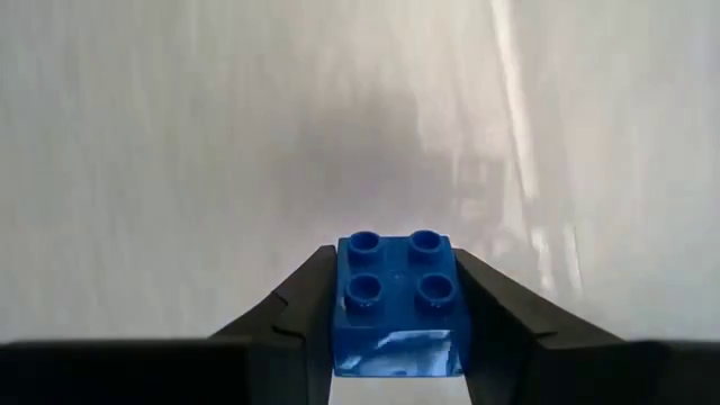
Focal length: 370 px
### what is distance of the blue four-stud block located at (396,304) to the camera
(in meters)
0.081 meters.

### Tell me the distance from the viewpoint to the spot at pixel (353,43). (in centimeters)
14.7 centimeters.

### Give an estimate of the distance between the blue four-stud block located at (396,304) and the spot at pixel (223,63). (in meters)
0.128 meters.

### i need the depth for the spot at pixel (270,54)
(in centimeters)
15.1 centimeters.

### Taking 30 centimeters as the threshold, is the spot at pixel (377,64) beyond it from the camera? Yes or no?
No.

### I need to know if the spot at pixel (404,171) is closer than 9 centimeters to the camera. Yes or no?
No.

